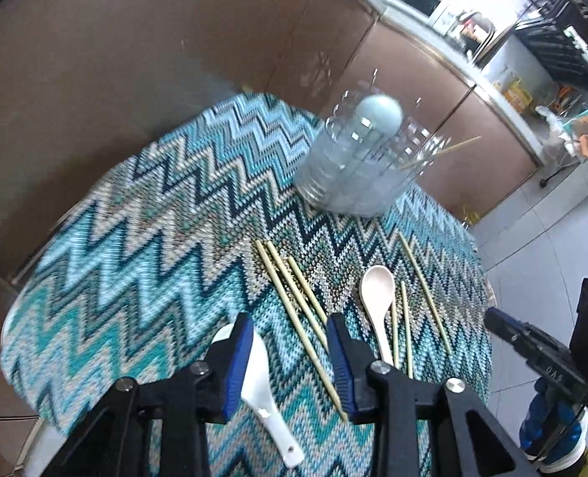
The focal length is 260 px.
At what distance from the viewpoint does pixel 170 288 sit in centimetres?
19.4

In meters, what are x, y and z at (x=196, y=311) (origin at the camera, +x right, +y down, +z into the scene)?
(-0.080, 0.059, 0.193)

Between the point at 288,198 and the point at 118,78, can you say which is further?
the point at 288,198

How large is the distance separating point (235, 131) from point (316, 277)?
238 mm

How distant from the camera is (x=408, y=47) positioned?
2.293 ft

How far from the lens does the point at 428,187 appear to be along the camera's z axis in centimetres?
104.5

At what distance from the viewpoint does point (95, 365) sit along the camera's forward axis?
5.20 inches

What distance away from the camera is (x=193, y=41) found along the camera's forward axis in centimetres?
21.7

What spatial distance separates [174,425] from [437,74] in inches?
43.90

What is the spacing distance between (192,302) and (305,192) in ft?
0.598

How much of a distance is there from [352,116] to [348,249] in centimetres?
15.3

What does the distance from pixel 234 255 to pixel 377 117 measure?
0.187 metres

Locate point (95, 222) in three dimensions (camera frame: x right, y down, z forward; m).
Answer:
(-0.186, -0.018, 0.188)

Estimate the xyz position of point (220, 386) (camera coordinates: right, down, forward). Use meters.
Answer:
(-0.023, 0.047, 0.069)

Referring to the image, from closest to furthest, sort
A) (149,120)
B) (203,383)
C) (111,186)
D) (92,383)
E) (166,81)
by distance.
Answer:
1. (203,383)
2. (92,383)
3. (111,186)
4. (166,81)
5. (149,120)

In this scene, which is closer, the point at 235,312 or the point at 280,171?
the point at 235,312

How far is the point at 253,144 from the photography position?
1.118 feet

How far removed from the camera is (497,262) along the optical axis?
0.886 meters

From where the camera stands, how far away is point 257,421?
0.162 metres

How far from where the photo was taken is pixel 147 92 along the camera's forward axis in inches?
8.61

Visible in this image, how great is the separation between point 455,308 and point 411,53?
0.921m

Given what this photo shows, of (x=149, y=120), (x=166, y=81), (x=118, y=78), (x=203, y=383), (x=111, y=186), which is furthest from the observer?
(x=149, y=120)

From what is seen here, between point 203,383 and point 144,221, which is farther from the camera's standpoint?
point 144,221
